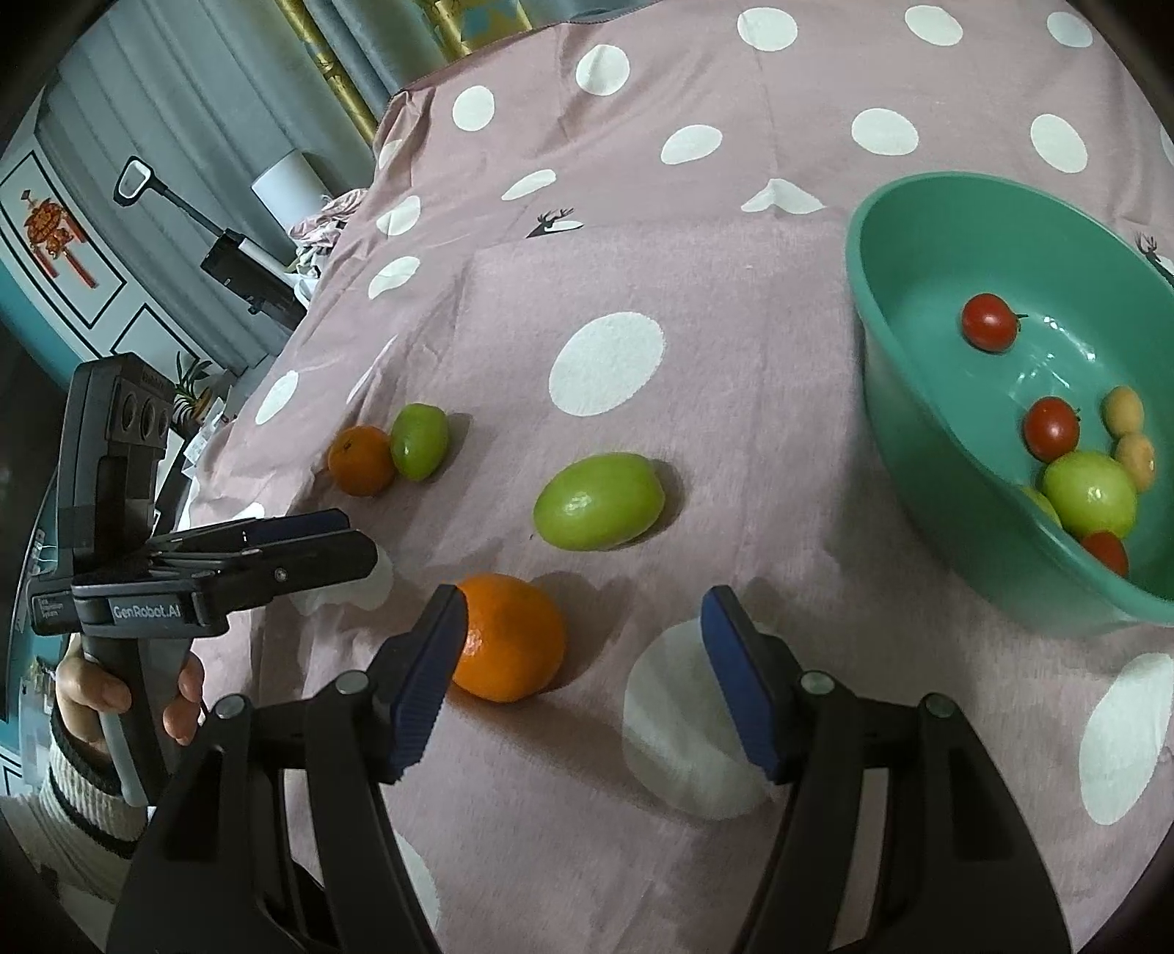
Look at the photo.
the white lamp at (x=285, y=180) → the lone green fruit at (x=599, y=502) length ... 1267 mm.
the lone green fruit at (x=599, y=502) grip opening ... 35 mm.
distance camera to the lone green fruit at (x=599, y=502) ... 160 mm.
more distant: the teal bowl at (x=932, y=441) or the white lamp at (x=285, y=180) ... The white lamp.
